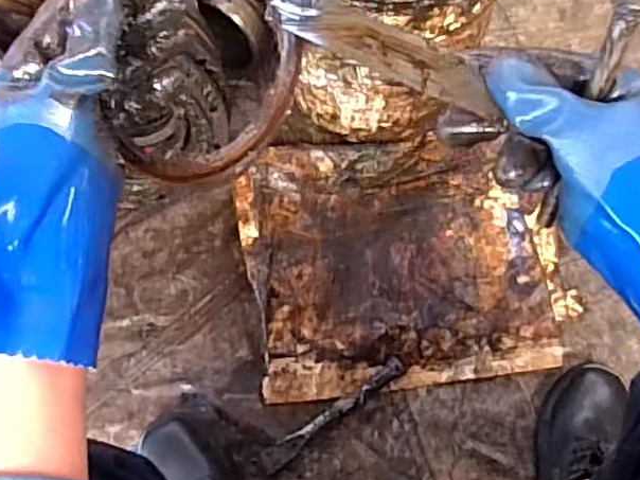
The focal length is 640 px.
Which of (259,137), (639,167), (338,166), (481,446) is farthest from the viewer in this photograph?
(338,166)

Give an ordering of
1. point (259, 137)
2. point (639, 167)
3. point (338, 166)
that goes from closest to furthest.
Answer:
point (639, 167) → point (259, 137) → point (338, 166)

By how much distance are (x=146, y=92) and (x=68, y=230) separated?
116mm

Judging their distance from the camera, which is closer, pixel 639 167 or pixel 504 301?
pixel 639 167

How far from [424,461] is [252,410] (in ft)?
0.697

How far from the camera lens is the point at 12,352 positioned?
309 millimetres

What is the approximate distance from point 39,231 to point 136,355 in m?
0.524

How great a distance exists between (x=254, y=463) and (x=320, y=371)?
130 mm

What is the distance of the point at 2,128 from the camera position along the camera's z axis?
0.324m

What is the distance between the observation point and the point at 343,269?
0.825 m

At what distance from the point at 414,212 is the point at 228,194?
25.0cm

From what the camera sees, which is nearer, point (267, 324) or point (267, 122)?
point (267, 122)

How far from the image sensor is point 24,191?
319 mm

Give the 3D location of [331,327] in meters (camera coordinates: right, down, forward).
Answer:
(0.015, 0.106, 0.791)

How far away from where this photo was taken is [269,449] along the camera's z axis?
30.32 inches

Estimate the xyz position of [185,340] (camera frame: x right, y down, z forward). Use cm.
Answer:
(-16.8, 12.5, 81.9)

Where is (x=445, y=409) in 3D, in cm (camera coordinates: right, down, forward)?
(15.2, 20.1, 77.2)

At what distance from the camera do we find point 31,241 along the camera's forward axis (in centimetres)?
31.8

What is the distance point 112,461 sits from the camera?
40.8 centimetres

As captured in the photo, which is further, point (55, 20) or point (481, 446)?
point (481, 446)

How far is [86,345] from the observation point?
33.6 centimetres

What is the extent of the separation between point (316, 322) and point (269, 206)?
15.9 centimetres

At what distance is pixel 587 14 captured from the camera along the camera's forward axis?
0.922 meters
